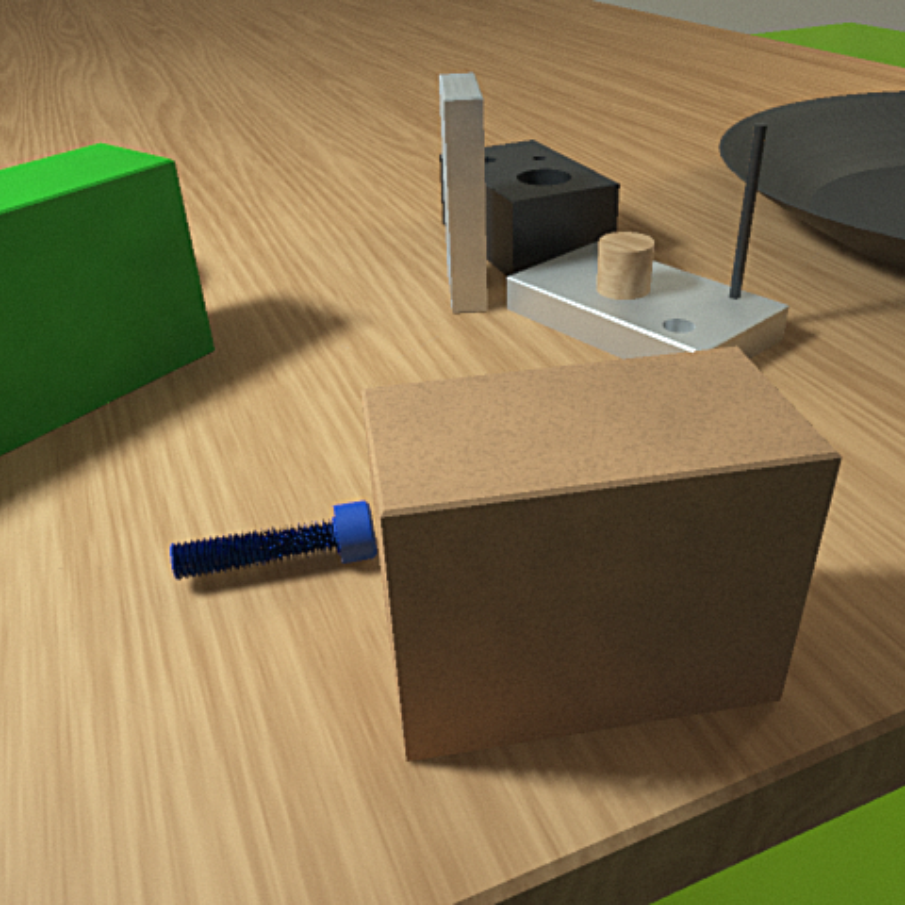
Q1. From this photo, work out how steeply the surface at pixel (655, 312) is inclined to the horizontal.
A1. 1°

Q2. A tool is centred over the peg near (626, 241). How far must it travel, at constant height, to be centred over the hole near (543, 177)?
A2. 7.9 centimetres

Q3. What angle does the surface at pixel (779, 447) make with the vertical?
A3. 90°

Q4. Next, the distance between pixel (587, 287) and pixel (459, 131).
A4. 7.5 centimetres

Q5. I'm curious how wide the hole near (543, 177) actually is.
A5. 2.4 centimetres

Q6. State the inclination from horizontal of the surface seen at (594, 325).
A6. 89°

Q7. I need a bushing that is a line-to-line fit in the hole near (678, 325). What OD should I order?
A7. 1.1 centimetres

